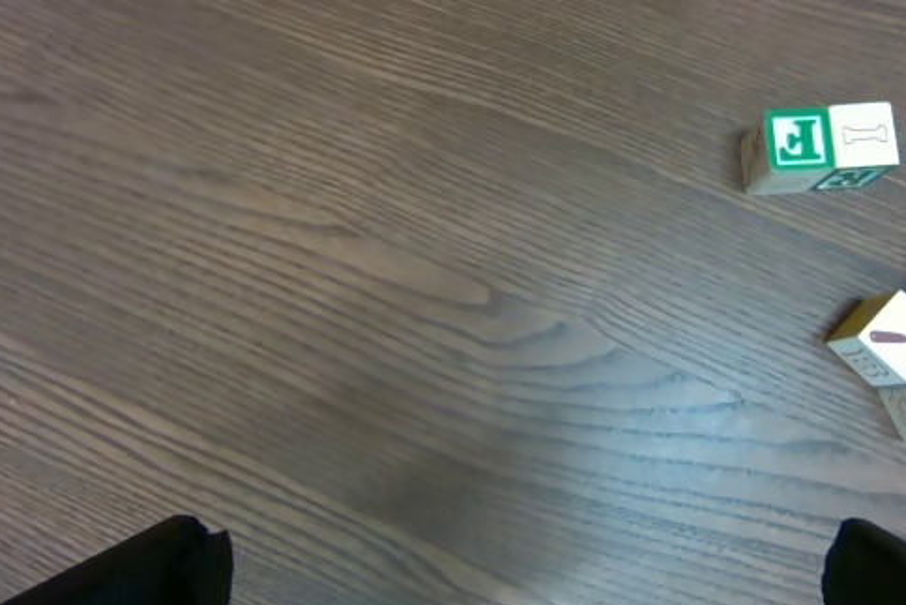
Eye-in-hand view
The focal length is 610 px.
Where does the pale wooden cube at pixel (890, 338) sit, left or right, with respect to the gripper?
right

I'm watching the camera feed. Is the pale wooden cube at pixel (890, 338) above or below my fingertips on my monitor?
above

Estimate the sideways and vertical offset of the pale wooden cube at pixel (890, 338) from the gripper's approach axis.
right by 17.0 cm, then down by 4.4 cm

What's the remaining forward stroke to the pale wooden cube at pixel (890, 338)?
16.8 cm

